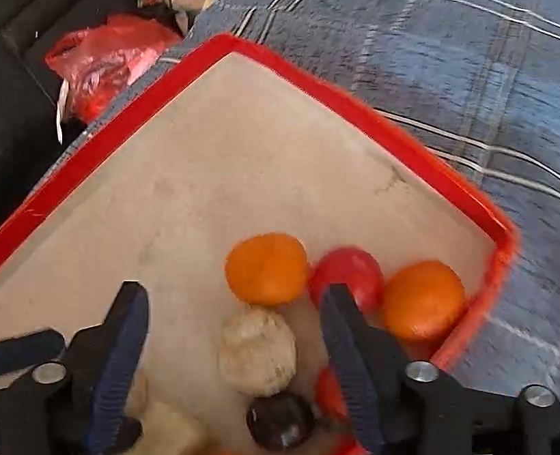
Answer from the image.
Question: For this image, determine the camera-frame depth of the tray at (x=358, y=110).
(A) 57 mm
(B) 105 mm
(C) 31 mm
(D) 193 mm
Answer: (D)

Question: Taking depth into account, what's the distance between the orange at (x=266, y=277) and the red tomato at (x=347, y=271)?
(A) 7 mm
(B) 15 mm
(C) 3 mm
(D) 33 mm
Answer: (D)

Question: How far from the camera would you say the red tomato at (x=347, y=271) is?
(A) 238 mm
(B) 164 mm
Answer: (B)

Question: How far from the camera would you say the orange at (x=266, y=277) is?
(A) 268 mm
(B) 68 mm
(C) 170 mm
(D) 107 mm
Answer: (C)

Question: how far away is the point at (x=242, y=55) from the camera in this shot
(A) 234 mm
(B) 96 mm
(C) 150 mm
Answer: (A)

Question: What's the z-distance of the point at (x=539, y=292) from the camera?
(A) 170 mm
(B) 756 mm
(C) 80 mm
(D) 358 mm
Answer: (A)

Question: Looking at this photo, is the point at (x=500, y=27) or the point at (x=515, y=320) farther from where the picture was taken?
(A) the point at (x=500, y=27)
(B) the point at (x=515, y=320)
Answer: (A)

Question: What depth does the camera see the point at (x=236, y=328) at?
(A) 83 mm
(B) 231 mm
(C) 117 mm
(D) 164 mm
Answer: (D)

